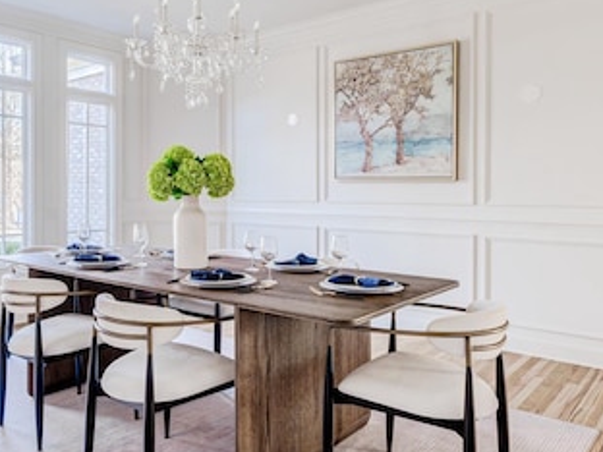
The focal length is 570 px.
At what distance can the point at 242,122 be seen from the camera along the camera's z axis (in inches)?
235

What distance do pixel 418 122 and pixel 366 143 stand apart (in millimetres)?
509

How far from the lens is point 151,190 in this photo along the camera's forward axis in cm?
287

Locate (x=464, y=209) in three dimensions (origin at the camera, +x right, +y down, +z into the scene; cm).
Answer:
(127, -14, 473)

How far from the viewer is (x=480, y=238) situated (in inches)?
184

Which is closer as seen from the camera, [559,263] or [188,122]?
[559,263]

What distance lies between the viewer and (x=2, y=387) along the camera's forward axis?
2859 millimetres

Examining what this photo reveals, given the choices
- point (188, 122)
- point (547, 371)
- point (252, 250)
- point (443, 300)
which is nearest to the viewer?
point (252, 250)

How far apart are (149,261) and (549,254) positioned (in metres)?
2.91

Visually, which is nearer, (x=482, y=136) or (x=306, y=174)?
(x=482, y=136)

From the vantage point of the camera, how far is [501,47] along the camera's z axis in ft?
14.7

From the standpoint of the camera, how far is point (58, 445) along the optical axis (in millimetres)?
2699

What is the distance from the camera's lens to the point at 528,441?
3.02 metres

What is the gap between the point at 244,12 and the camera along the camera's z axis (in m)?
5.03

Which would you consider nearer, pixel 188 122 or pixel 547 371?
pixel 547 371

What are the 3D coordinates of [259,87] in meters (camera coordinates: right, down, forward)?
(-0.45, -1.43, 5.82)

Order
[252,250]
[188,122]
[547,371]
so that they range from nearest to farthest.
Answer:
[252,250], [547,371], [188,122]

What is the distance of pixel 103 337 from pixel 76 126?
12.1 feet

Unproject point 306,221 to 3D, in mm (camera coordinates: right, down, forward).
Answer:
(23, -58, 5599)

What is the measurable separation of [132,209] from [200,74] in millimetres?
2854

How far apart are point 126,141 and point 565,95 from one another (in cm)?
397

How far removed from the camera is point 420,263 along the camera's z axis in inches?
196

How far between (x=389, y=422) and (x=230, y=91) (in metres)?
4.17
